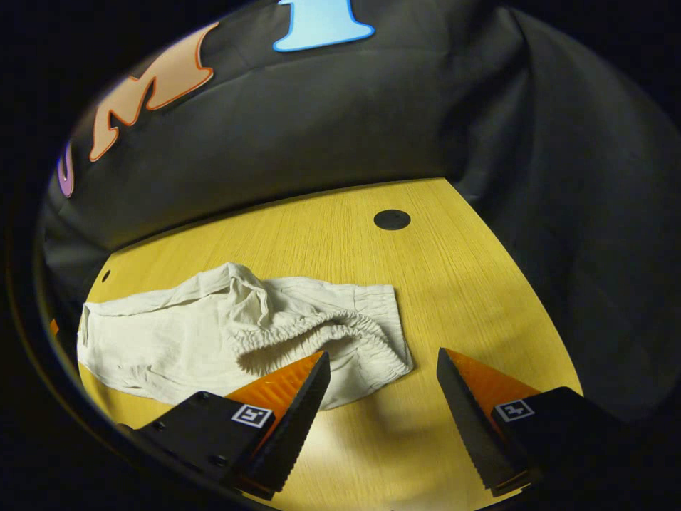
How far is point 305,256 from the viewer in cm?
30.8

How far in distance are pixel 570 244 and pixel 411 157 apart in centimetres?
40.0

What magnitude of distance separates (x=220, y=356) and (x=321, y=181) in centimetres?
36.1

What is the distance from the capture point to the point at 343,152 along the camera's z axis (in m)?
0.362

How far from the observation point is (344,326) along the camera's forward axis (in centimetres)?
16.8

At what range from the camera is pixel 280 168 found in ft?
1.228

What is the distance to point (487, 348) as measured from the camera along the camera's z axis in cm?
16.2

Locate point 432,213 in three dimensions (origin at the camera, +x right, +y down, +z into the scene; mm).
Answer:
(145, -78, 337)

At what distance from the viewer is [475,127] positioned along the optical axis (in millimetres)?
314

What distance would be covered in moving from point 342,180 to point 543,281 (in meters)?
0.540

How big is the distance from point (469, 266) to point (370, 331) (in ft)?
0.532

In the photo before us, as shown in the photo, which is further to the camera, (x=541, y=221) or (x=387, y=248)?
(x=541, y=221)

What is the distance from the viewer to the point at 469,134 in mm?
330

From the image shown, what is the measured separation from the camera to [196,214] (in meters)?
0.425

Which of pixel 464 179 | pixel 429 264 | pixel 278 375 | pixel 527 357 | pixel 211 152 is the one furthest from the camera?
pixel 464 179

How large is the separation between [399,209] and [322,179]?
16.0cm

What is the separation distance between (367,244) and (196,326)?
26.1cm

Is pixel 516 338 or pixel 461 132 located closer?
pixel 516 338

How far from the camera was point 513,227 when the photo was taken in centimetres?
44.0

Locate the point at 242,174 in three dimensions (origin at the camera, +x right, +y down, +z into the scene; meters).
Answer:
(-0.186, -0.167, 0.370)

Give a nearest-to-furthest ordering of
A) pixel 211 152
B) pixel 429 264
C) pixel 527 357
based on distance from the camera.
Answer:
pixel 527 357 < pixel 429 264 < pixel 211 152

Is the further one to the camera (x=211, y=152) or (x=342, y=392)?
(x=211, y=152)

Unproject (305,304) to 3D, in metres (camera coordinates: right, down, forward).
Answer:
(-0.035, 0.054, 0.217)
